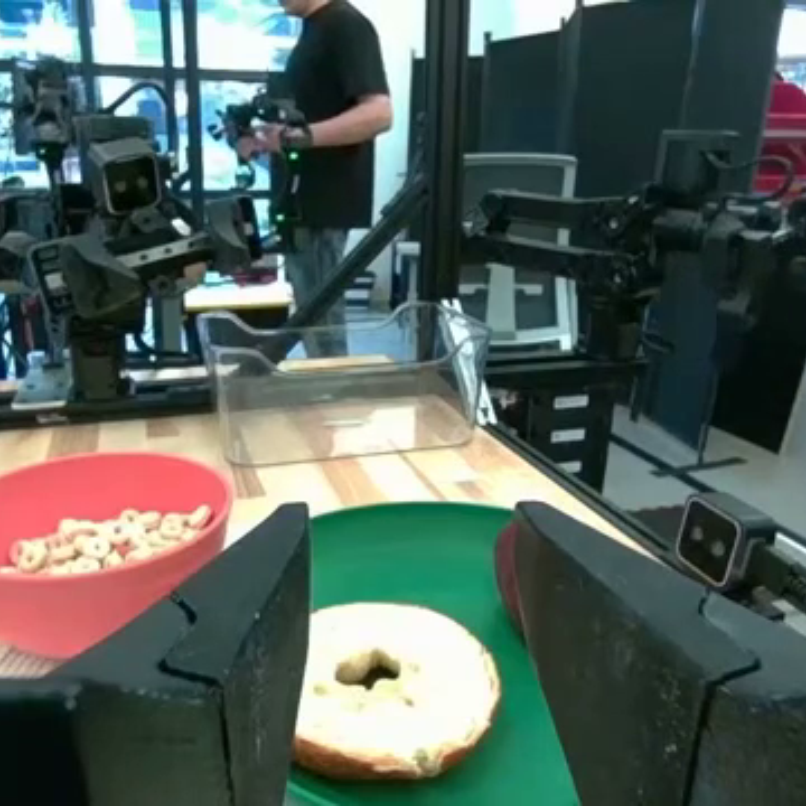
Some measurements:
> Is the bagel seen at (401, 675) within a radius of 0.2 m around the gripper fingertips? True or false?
false
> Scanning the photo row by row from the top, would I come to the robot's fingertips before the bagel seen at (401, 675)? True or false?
true
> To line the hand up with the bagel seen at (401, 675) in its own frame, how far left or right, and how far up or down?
right 0.014 m, then down 0.167 m
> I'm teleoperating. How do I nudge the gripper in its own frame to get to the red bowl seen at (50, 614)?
left 0.145 m, then down 0.143 m, then forward 0.179 m
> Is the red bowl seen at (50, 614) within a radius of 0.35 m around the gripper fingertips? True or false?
true
